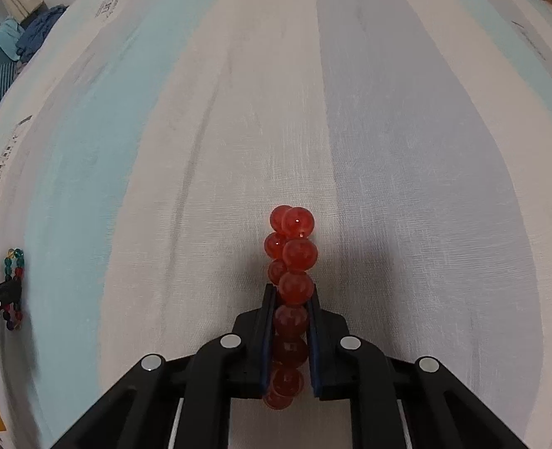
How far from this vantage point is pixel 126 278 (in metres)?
0.142

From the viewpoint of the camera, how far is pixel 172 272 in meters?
0.140

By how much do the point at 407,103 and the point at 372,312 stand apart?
15.7cm

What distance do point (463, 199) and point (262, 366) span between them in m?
0.154

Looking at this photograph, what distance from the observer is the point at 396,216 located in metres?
0.136

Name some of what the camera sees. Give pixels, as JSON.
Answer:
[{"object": "mixed bracelet", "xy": [19, 272]}]

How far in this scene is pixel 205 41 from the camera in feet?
0.745

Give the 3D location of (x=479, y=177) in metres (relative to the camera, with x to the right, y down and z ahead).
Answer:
(0.143, -0.035, 0.138)

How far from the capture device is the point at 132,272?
5.61 inches

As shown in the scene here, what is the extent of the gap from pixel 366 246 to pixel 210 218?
9.1 cm

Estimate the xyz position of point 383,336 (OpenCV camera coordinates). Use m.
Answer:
(0.055, 0.057, 0.115)

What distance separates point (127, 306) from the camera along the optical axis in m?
0.135

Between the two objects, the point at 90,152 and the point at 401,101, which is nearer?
the point at 401,101

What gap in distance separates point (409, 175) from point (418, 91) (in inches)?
3.63

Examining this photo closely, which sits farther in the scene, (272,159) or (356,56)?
(356,56)

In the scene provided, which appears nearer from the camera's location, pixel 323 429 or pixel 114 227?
pixel 323 429

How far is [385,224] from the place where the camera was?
135 mm

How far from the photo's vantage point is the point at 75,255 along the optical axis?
15.3 cm
